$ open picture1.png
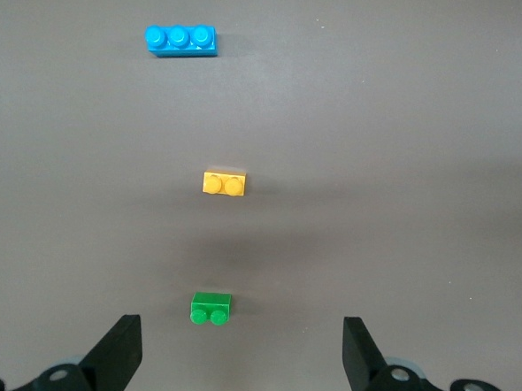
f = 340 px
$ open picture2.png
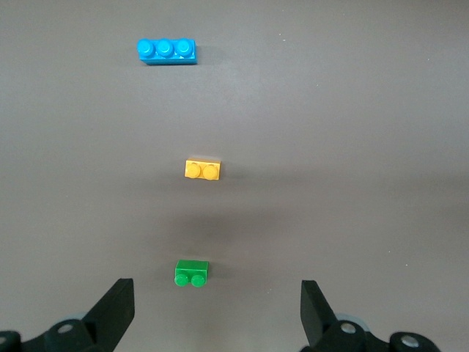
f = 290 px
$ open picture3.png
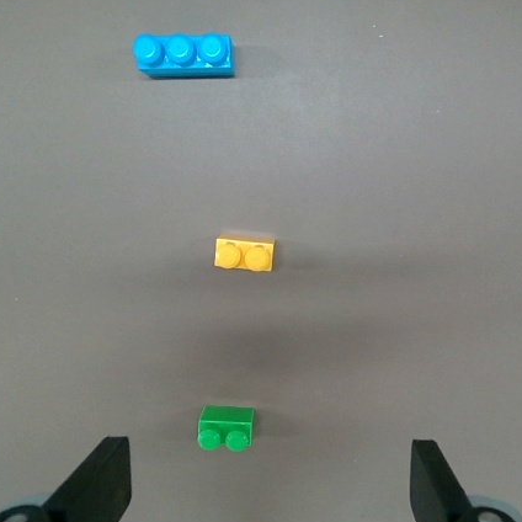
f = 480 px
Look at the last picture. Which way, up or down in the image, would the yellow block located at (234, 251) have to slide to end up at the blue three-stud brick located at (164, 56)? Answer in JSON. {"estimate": "up"}
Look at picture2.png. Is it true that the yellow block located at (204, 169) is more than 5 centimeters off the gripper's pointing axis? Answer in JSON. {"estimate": true}
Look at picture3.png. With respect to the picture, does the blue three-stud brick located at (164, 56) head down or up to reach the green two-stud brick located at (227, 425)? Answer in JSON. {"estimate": "down"}
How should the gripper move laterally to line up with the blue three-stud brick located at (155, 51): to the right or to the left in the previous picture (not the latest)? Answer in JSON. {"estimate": "left"}
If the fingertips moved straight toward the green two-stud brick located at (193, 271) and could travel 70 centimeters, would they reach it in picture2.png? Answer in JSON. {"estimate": true}
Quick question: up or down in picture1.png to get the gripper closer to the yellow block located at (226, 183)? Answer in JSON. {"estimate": "up"}
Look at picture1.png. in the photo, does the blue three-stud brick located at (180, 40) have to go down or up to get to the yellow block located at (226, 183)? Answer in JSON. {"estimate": "down"}
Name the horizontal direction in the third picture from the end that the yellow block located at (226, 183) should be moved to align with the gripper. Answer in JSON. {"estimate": "right"}
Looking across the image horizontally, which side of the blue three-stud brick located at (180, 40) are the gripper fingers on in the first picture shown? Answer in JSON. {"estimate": "right"}
